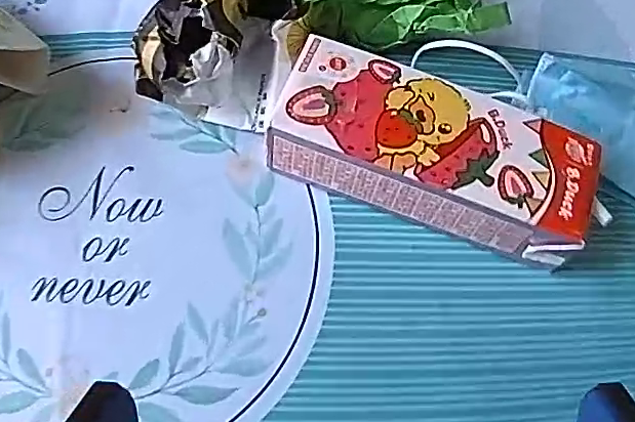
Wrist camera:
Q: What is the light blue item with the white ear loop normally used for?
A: Covering the nose and mouth
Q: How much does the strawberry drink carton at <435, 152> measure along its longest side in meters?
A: 0.134
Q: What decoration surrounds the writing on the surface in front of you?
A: A wreath of pale teal leaves with small light flowers surrounds it.
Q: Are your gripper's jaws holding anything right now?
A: No, they're empty.
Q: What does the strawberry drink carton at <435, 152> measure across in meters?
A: 0.060
